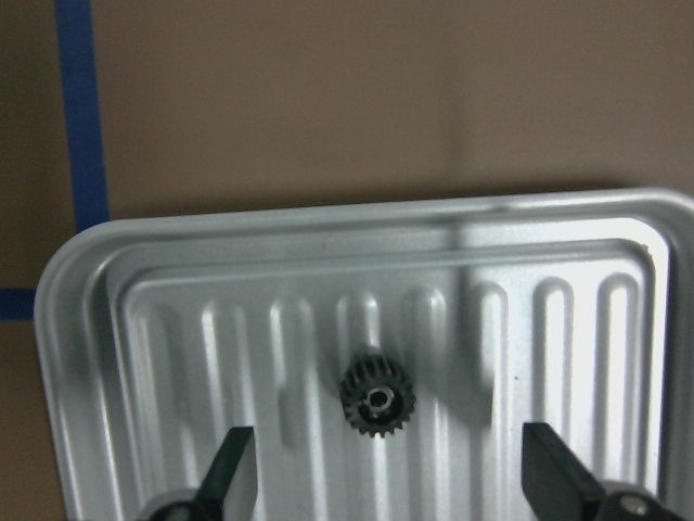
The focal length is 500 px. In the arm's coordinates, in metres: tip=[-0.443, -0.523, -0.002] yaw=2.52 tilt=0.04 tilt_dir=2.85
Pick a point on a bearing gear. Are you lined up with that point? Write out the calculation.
Bearing gear: pixel (376, 399)
Spot straight below the gripper: (384, 435)
Offset right in the image: about -0.003 m
Offset up in the image: about 0.016 m
Image right, in the arm's axes = (cos(yaw), sin(yaw)) = (cos(2.52), sin(2.52)) = (-0.813, 0.582)
Image up, in the arm's axes = (-sin(yaw), cos(yaw)) = (-0.582, -0.813)
Move = offset right * image right + offset up * image up = -0.003 * (-0.813, 0.582) + 0.016 * (-0.582, -0.813) = (-0.007, -0.015) m
Target = tip + move = (-0.443, -0.523) + (-0.007, -0.015) = (-0.450, -0.538) m
Length of the move = sqrt((-0.007)^2 + (-0.015)^2) = 0.017 m
Lined up (within 0.02 m)? 0.017 < 0.02, so yes
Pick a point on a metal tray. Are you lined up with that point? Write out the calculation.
Metal tray: pixel (67, 326)
Spot straight below the gripper: (384, 435)
Offset right in the image: about -0.096 m
Offset up in the image: about 0.042 m
Image right, in the arm's axes = (cos(yaw), sin(yaw)) = (cos(2.52), sin(2.52)) = (-0.813, 0.582)
Image up, in the arm's axes = (-sin(yaw), cos(yaw)) = (-0.582, -0.813)
Move = offset right * image right + offset up * image up = -0.096 * (-0.813, 0.582) + 0.042 * (-0.582, -0.813) = (0.054, -0.090) m
Target = tip + move = (-0.443, -0.523) + (0.054, -0.090) = (-0.389, -0.613) m
Length of the move = sqrt(0.054^2 + (-0.090)^2) = 0.105 m
Lined up (within 0.02 m)? 0.105 >= 0.02, so no
